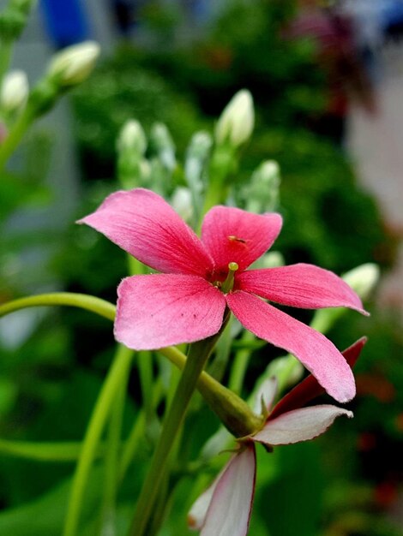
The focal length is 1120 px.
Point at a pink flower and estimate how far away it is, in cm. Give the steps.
Pixel: (205, 278)
Edge pixels: (79, 222), (351, 373)
Size in the image = sqrt((351 - 79)^2 + (373 - 222)^2) = 311 px
Actual size: about 3.7 cm
Depth = focal length * actual size / size in the image = 1120 * 3.7 / 311 = 13.3 cm
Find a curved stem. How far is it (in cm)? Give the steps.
Pixel: (170, 432)
Edge pixels: (134, 535), (207, 338)
Size in the image = sqrt((207 - 134)^2 + (535 - 338)^2) = 210 px
Actual size: about 2.6 cm
Depth = focal length * actual size / size in the image = 1120 * 2.6 / 210 = 13.9 cm
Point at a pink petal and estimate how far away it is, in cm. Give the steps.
Pixel: (150, 231)
Edge pixels: (102, 204), (212, 267)
Size in the image = sqrt((212 - 102)^2 + (267 - 204)^2) = 127 px
Actual size: about 1.5 cm
Depth = focal length * actual size / size in the image = 1120 * 1.5 / 127 = 13.2 cm
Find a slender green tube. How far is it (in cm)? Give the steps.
Pixel: (114, 457)
Edge pixels: (105, 534), (128, 360)
Size in the image = sqrt((128 - 105)^2 + (534 - 360)^2) = 176 px
Actual size: about 2.7 cm
Depth = focal length * actual size / size in the image = 1120 * 2.7 / 176 = 17.2 cm
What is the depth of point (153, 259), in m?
0.133
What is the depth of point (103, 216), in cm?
13.4
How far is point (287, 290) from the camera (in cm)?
13.6
